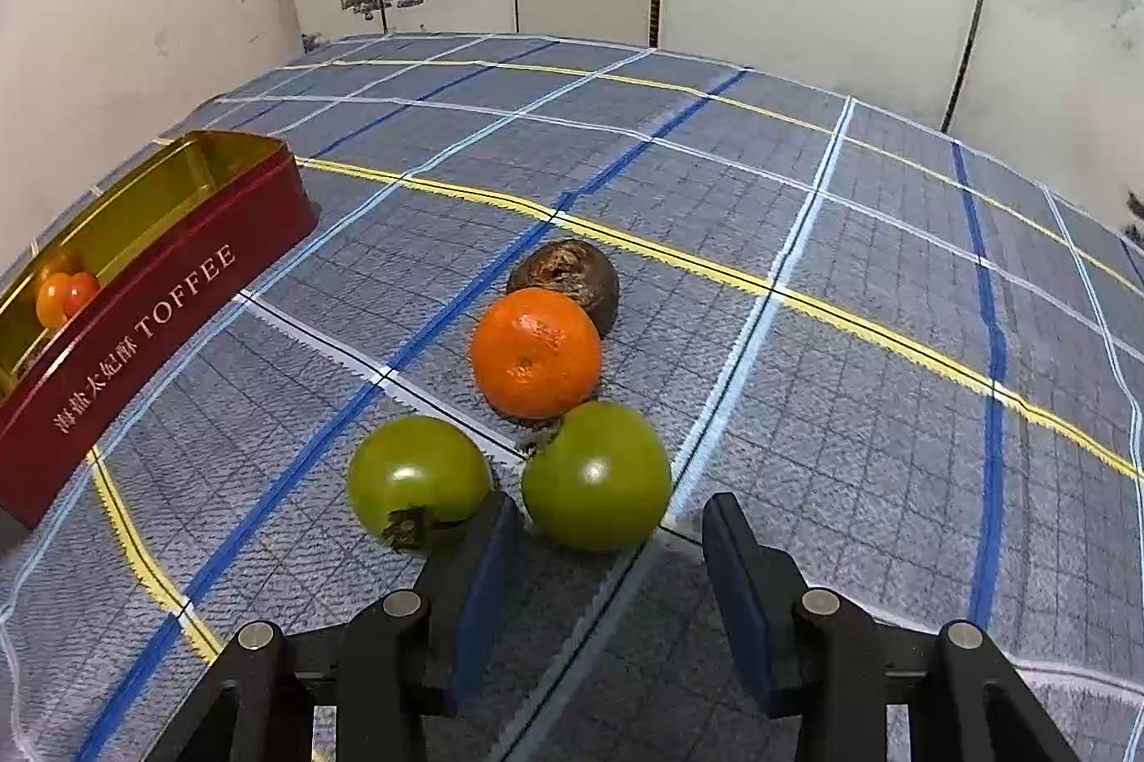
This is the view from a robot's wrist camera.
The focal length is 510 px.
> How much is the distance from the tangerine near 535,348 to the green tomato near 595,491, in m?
0.045 meters
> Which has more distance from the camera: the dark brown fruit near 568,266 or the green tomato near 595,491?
the dark brown fruit
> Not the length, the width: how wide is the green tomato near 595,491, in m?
0.031 meters
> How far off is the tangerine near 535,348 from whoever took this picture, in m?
0.135 meters
